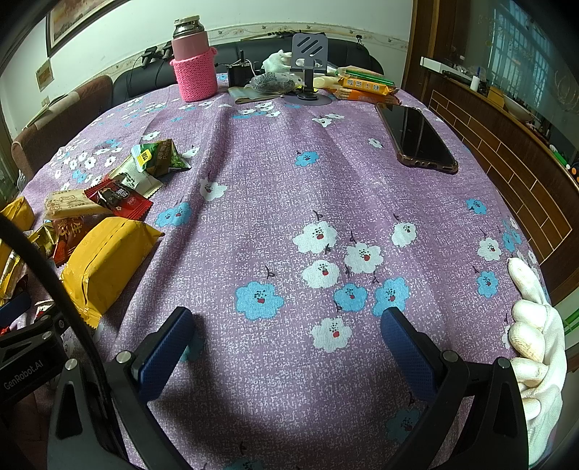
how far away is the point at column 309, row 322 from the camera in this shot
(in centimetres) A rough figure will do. That's 11 cm.
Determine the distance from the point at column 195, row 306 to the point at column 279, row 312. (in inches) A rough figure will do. About 2 in, straight-line.
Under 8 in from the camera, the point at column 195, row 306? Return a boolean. True
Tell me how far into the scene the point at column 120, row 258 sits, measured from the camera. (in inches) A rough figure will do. Looks like 4 in.
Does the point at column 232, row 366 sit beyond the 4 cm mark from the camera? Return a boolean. True
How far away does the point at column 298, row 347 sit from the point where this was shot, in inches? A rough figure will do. About 4 in from the camera.
